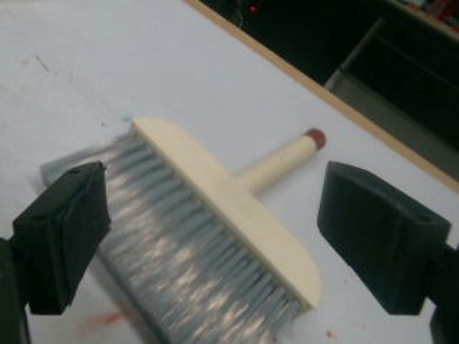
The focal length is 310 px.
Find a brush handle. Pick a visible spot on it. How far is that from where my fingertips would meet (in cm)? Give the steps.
Where the fingertips would meet: at (213, 195), depth ≈ 11.2 cm
Brush handle: at (273, 168), depth ≈ 23.7 cm
Ahead = object depth - fingertip depth = 23.7 - 11.2 = 12.5 cm
Right of the fingertips ≈ 5.6 cm
Down from the fingertips ≈ -1.2 cm
Straight-line distance = √(ahead² + right² + down²) = √(12.5² + 5.6² + (-1.2)²) = 13.7 cm
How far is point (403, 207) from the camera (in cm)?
7.3
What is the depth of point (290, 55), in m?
1.725
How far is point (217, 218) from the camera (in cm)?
18.6
